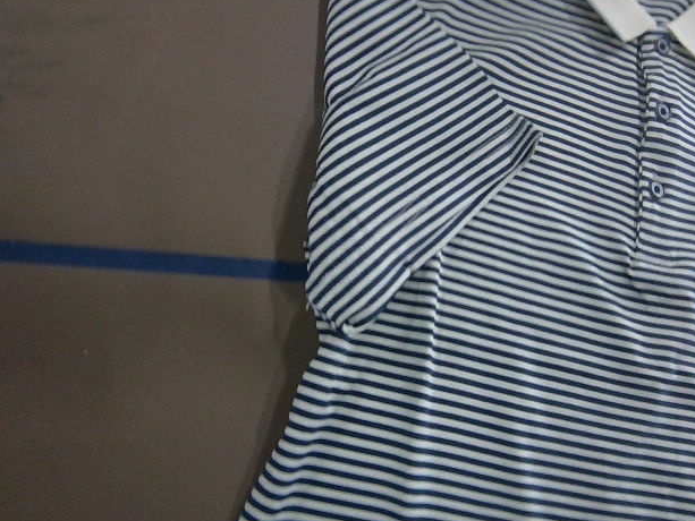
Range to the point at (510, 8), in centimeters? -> It's roughly 31.6 cm from the lens.
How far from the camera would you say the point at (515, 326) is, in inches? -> The point at (515, 326) sits about 10.8 in away.
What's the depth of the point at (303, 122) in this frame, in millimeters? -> Its depth is about 272 mm.
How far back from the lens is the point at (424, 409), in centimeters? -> The point at (424, 409) sits about 25.4 cm away.
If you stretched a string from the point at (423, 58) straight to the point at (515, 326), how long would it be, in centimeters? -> About 15.3 cm, straight-line.
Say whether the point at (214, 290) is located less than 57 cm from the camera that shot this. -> yes
